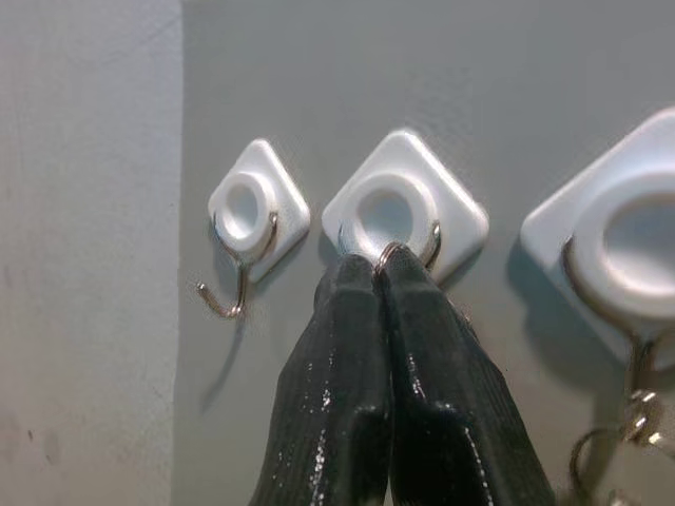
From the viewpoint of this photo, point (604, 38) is 9.6 centimeters away.
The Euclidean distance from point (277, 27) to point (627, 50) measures 11.1 centimeters.
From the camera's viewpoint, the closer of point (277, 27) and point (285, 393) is point (285, 393).
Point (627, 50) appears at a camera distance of 9.4 centimeters.
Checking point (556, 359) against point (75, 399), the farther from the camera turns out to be point (75, 399).
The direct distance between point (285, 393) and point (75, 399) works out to 29.1 centimeters.
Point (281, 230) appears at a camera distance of 14.7 centimeters.
